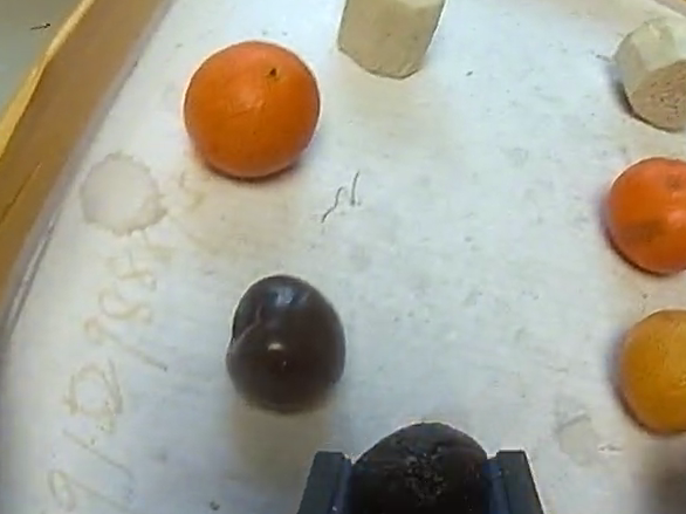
If the dark plum @ column 287, row 344 tows the dark wrinkled fruit @ column 418, row 494 behind it, which way is the pair heading in the image, left or right? left
For a grab at the centre of this view, which way should the robot correct to get the white foam tray @ column 474, row 231, left or right? right
